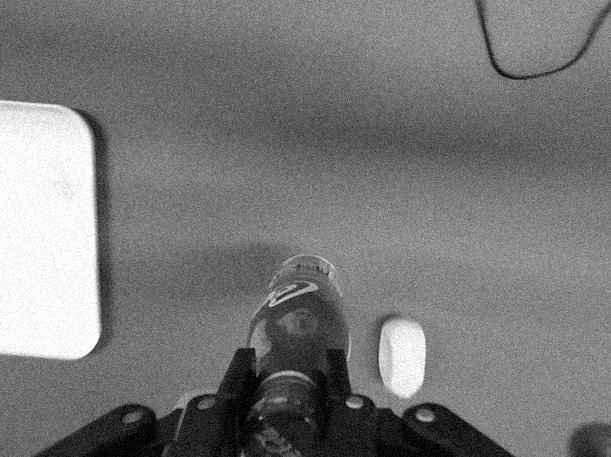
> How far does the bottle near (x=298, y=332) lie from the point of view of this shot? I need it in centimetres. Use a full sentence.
Seen from the camera, the bottle near (x=298, y=332) lies at a depth of 16.9 centimeters.
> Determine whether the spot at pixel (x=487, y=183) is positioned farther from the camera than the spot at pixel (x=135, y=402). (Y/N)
N
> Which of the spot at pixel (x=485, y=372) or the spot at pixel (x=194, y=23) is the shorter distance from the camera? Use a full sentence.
Of the spot at pixel (x=485, y=372) and the spot at pixel (x=194, y=23), the lower depth value goes to the spot at pixel (x=194, y=23).
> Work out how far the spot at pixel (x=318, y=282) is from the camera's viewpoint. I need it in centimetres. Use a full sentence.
From the look of it, the spot at pixel (x=318, y=282) is 21.3 centimeters from the camera.
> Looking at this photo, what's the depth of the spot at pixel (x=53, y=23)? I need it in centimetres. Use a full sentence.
From where the picture was taken, the spot at pixel (x=53, y=23) is about 38.2 centimeters away.
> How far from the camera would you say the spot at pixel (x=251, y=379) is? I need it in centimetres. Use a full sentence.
The z-distance from the camera to the spot at pixel (x=251, y=379) is 13.9 centimeters.
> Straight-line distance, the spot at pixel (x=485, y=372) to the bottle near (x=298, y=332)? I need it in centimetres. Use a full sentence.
The real-world distance between the spot at pixel (x=485, y=372) and the bottle near (x=298, y=332) is approximately 35.7 centimeters.
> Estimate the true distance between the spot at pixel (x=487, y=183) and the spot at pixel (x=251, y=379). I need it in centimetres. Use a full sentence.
The distance from the spot at pixel (x=487, y=183) to the spot at pixel (x=251, y=379) is 34.3 centimeters.
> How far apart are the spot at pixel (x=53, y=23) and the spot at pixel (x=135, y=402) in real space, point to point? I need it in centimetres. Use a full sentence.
Taking depth into account, the spot at pixel (x=53, y=23) and the spot at pixel (x=135, y=402) are 40.3 centimeters apart.
